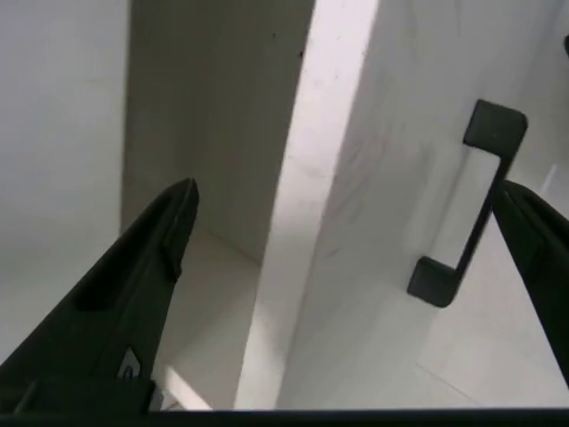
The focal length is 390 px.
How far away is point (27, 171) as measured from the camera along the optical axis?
0.14 m

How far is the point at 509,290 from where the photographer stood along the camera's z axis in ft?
1.77

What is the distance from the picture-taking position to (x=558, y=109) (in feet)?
1.50

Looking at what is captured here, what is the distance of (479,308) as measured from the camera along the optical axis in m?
0.57

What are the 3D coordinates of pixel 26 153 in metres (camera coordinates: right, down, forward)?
(-0.086, -0.020, 0.139)

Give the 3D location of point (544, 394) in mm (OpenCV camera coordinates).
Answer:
(394, 274, 547)

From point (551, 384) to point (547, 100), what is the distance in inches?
16.26

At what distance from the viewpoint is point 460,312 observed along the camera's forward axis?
586mm

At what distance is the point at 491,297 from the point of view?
55.6 cm

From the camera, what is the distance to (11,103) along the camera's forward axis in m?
0.13

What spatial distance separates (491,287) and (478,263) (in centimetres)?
3.9

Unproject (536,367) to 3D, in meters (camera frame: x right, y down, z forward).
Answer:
(0.375, 0.229, 0.540)

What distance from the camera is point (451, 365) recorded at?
61.1 centimetres

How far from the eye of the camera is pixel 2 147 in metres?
0.13
